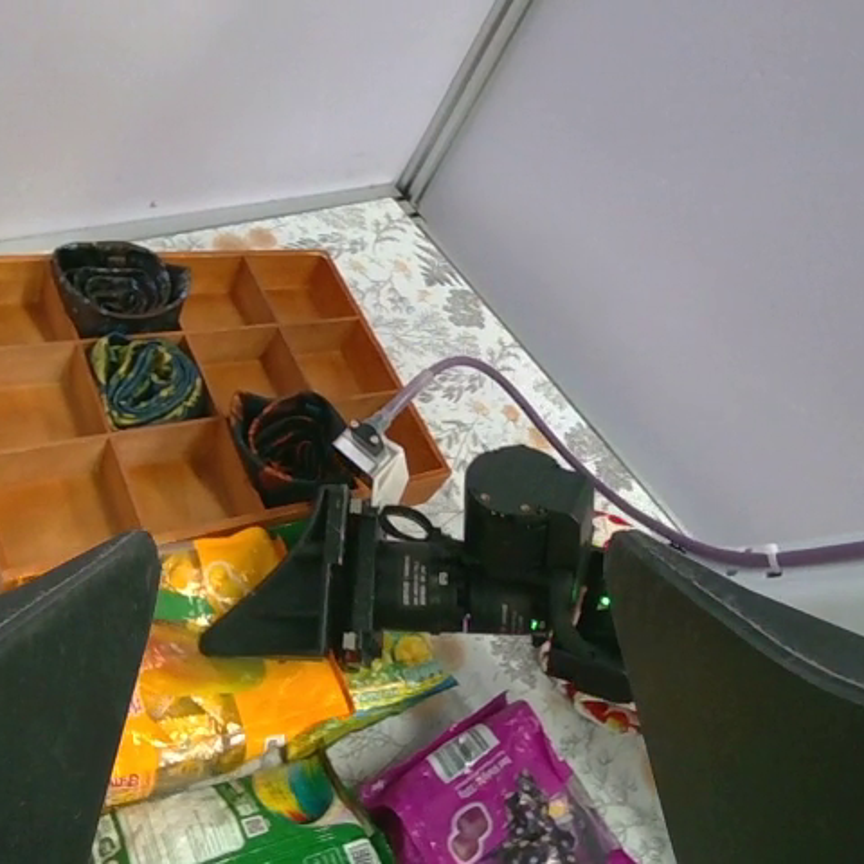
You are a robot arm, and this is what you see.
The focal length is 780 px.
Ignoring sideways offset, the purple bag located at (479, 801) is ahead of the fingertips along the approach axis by 5.4 centimetres.
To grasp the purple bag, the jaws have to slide right.
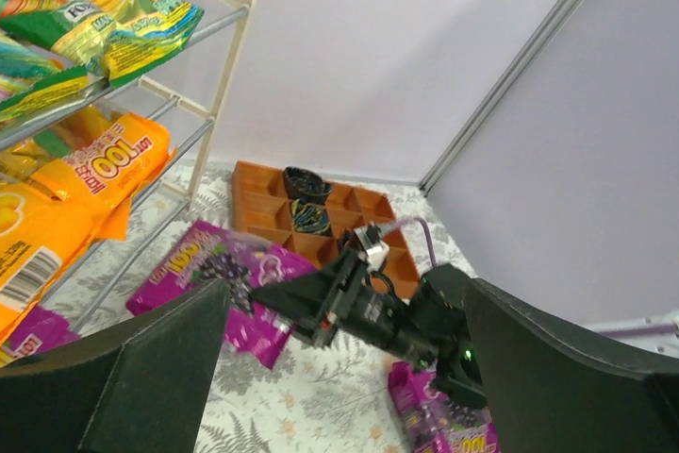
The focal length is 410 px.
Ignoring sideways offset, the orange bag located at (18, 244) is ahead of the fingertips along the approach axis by 8.8 centimetres.
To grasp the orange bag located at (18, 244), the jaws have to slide left.
